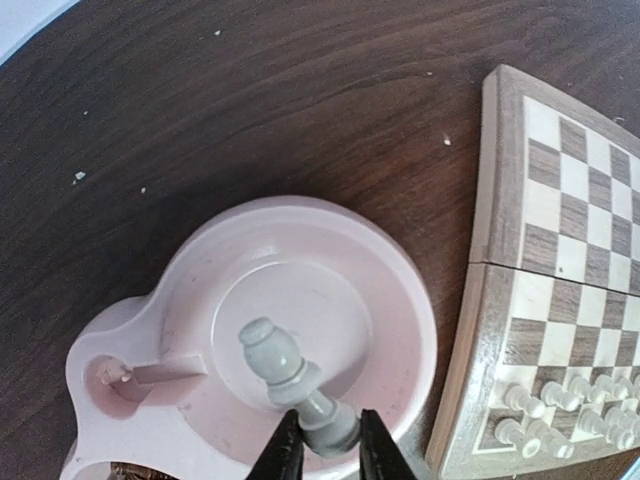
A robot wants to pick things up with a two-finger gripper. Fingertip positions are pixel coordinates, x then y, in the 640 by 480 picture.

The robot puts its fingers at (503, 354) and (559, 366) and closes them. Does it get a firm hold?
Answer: No

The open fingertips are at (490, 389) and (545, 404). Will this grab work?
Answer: Yes

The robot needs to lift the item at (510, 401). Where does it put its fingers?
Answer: [[488, 394], [546, 403]]

